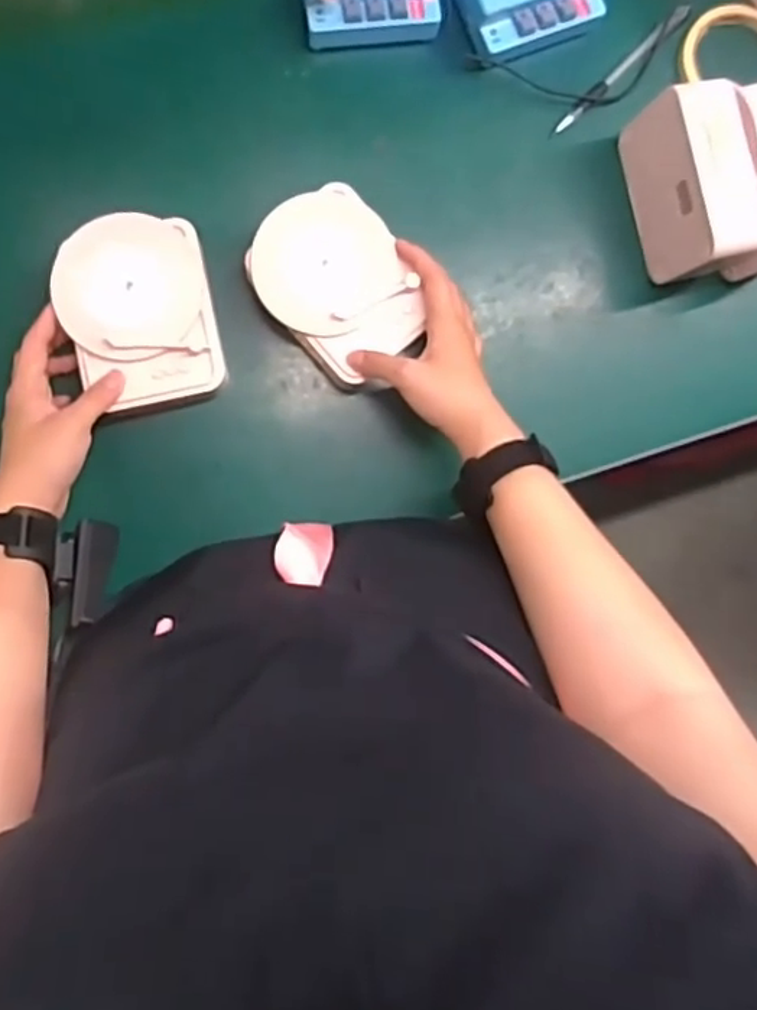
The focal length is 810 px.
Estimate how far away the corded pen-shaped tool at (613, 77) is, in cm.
65.5
